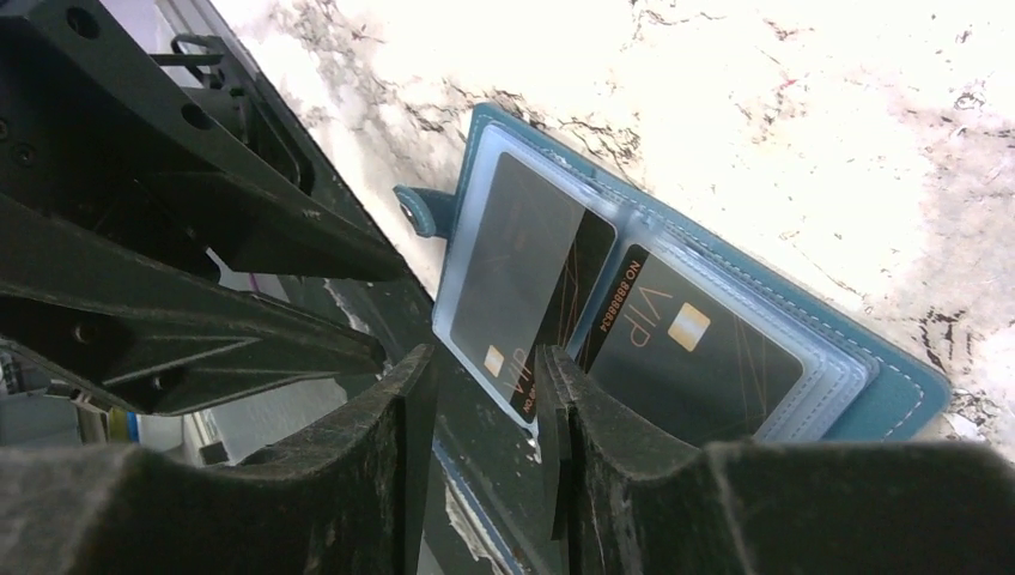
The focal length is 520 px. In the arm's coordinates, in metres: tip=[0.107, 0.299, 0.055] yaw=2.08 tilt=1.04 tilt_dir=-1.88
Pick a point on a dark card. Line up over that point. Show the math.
Dark card: at (544, 240)
Spot straight below the gripper: (563, 334)
Gap right in the picture ≈ -0.008 m
Gap up in the picture ≈ 0.030 m
Picture right, in the arm's axes = (cos(yaw), sin(yaw)) = (cos(2.08), sin(2.08)) = (-0.487, 0.873)
Picture up, in the arm's axes = (-sin(yaw), cos(yaw)) = (-0.873, -0.487)
Move = gap right · picture right + gap up · picture up = -0.008 · (-0.487, 0.873) + 0.030 · (-0.873, -0.487) = (-0.022, -0.022) m
Target = tip + move = (0.107, 0.299) + (-0.022, -0.022) = (0.085, 0.277) m
Length of the move = √((-0.022)² + (-0.022)²) = 0.031 m
Lined up before moving (within 0.02 m)? 0.031 ≥ 0.02, so no
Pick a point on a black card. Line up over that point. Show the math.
Black card: at (674, 353)
Spot straight below the gripper: (563, 334)
Gap right in the picture ≈ 0.040 m
Gap up in the picture ≈ 0.003 m
Picture right, in the arm's axes = (cos(yaw), sin(yaw)) = (cos(2.08), sin(2.08)) = (-0.487, 0.873)
Picture up, in the arm's axes = (-sin(yaw), cos(yaw)) = (-0.873, -0.487)
Move = gap right · picture right + gap up · picture up = 0.040 · (-0.487, 0.873) + 0.003 · (-0.873, -0.487) = (-0.022, 0.033) m
Target = tip + move = (0.107, 0.299) + (-0.022, 0.033) = (0.085, 0.332) m
Length of the move = √((-0.022)² + 0.033²) = 0.040 m
Lined up before moving (within 0.02 m)? 0.040 ≥ 0.02, so no
